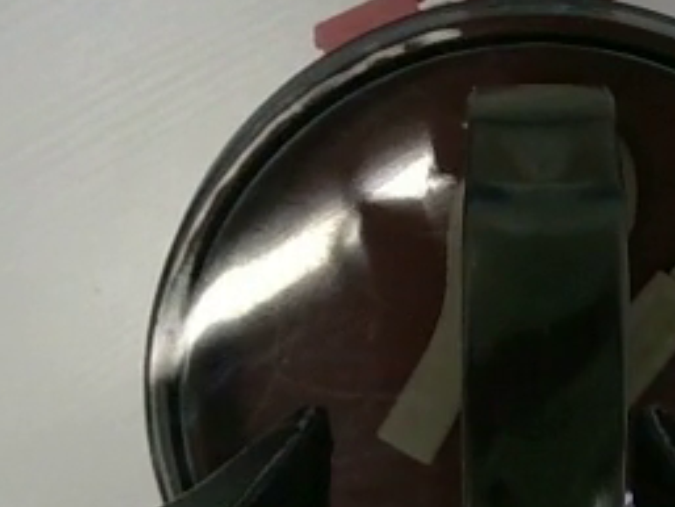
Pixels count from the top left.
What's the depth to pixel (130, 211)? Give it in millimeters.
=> 377 mm
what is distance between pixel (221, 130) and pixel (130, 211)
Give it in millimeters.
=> 44 mm
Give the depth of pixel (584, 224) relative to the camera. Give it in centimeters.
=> 14.8 cm
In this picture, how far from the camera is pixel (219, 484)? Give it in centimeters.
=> 11.6 cm
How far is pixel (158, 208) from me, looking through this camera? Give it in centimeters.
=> 37.6 cm
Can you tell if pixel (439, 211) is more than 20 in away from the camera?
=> no
